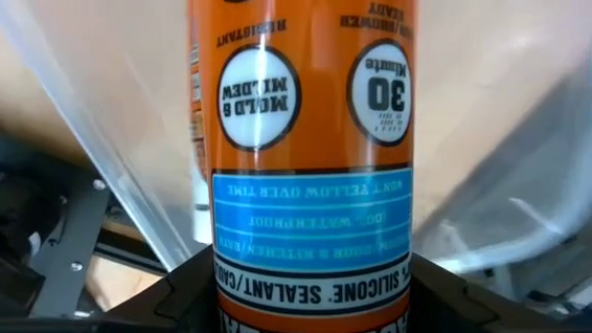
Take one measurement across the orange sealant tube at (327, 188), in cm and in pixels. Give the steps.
True span: about 4.2 cm
Edges: (208, 188), (411, 188)
Apparent span = 411 - 208 = 203 px
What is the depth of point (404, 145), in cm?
6.5
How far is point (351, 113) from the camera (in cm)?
6.0
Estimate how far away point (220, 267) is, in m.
0.07
